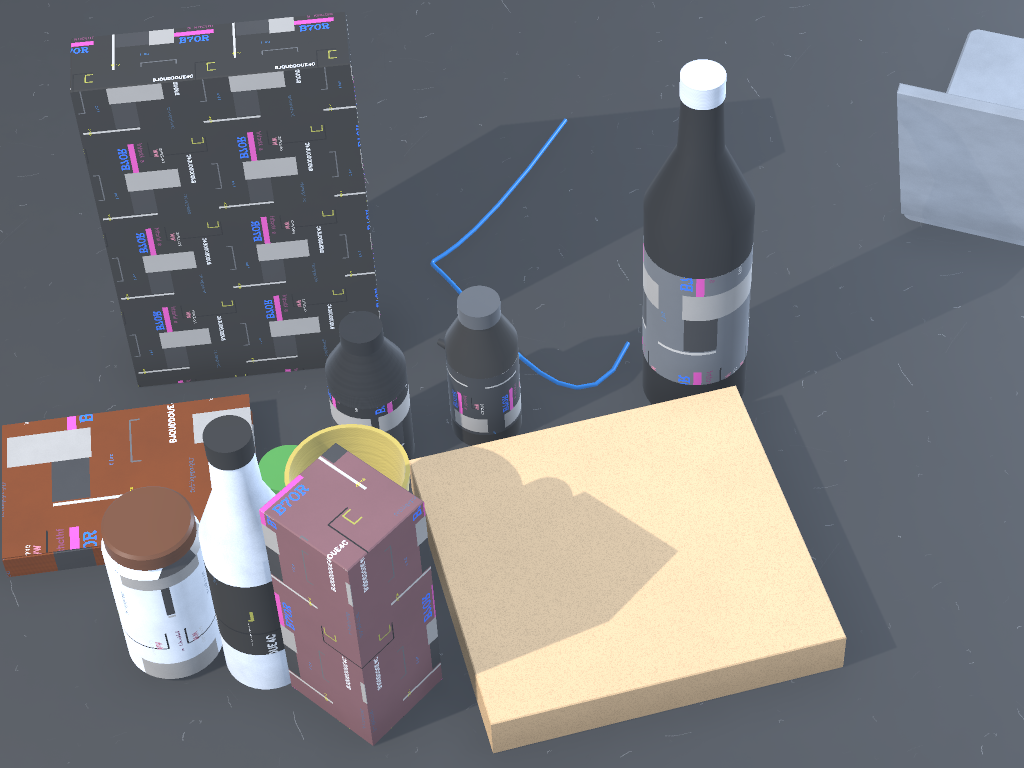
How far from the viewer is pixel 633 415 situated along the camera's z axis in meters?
1.726

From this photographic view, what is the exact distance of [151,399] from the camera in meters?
1.799

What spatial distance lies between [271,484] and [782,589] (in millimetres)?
360

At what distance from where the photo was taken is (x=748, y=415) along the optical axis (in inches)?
67.82

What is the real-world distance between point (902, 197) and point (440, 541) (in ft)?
1.553

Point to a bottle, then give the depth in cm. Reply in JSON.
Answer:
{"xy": [369, 380], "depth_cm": 166.8}

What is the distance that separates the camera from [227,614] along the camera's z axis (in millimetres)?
1570

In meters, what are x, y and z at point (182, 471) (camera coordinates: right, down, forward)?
(-0.234, 0.062, 1.726)

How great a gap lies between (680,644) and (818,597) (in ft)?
0.328

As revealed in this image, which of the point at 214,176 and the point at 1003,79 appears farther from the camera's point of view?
the point at 1003,79

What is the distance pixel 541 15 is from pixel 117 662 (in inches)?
28.35

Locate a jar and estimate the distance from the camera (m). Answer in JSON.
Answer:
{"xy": [160, 582], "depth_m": 1.547}

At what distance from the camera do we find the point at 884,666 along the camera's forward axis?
1620 millimetres

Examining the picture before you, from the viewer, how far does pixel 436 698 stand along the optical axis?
1.616 meters

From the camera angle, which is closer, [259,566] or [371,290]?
[259,566]

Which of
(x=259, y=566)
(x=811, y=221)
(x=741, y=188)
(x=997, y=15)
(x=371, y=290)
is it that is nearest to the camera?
(x=259, y=566)

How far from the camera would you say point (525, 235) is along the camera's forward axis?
1.897 meters

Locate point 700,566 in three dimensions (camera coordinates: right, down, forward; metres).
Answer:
(0.127, 0.123, 1.636)

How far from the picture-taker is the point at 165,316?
5.750ft
